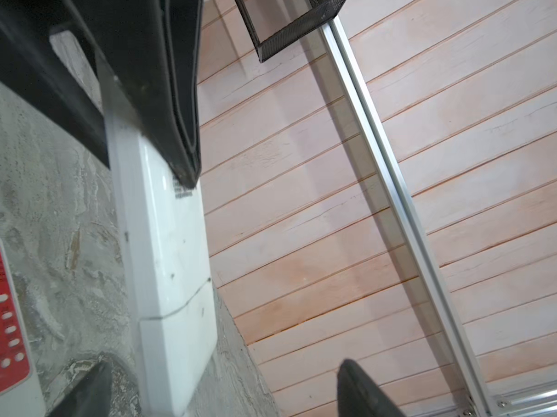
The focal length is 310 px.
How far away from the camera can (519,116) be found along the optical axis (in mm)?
597

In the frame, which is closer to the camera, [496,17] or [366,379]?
[366,379]

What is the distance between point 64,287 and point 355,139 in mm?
507

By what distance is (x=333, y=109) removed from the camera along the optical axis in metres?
0.58

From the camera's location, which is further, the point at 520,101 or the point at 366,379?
the point at 520,101

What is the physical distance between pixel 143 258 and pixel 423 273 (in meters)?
0.59

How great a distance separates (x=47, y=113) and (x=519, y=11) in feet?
2.32

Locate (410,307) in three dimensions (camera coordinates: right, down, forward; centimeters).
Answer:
(25.1, 18.2, 66.8)

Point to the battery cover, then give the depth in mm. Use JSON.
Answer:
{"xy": [181, 357], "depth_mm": 105}

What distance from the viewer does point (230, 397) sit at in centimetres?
48.8

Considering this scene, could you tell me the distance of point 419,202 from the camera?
62.1 centimetres

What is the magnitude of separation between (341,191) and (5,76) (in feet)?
1.88

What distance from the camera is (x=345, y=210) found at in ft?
2.03

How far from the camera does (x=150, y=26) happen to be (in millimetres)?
65

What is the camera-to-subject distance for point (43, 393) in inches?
8.12

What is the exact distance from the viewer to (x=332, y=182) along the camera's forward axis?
1.987 feet

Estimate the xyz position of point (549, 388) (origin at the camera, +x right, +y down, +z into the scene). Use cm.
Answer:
(49.6, 31.6, 68.7)
